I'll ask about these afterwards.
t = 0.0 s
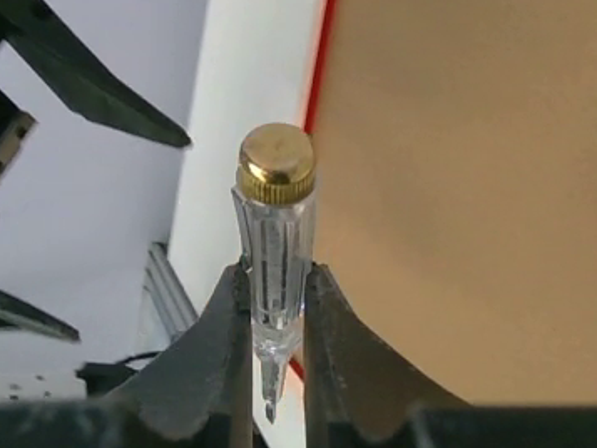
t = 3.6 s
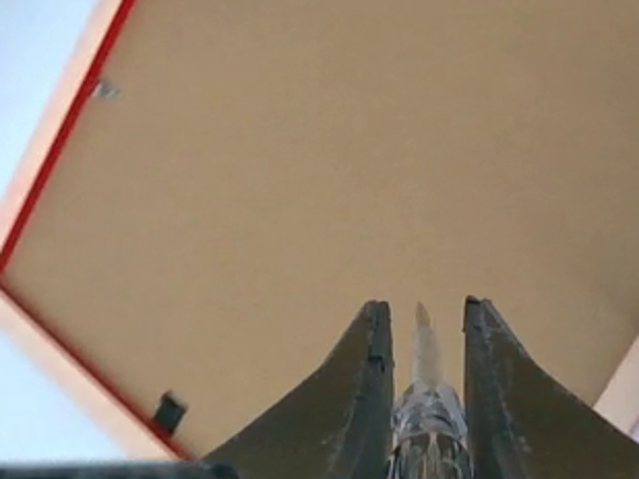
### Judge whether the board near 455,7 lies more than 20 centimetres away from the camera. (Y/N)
Y

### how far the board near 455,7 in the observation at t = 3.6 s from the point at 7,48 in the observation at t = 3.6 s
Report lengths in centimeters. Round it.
28 centimetres

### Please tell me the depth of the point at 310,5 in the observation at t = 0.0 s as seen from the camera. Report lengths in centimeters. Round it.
53 centimetres

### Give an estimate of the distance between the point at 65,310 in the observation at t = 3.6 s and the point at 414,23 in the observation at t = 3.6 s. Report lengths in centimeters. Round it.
24 centimetres

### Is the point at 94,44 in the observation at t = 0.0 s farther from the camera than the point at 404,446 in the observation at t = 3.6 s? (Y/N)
Y

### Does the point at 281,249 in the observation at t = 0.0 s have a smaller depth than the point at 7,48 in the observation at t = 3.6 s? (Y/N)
Y

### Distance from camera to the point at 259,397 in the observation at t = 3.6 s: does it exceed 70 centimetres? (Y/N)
N

